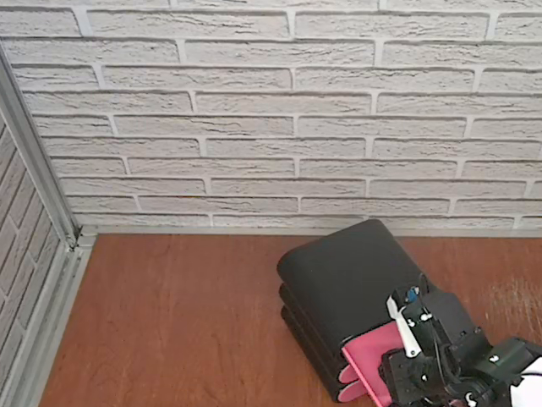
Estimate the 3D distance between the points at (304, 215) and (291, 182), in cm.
8.6
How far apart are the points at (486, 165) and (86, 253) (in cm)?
79.8
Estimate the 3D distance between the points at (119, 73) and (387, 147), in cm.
47.3
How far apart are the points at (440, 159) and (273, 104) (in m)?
0.324
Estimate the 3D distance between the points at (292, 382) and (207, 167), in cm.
44.0
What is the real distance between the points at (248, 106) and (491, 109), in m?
0.419
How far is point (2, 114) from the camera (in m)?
1.016
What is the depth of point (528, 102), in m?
1.044
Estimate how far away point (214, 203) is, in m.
1.217
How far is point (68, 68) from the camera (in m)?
0.996
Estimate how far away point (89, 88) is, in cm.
102.5
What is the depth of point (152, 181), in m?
1.177
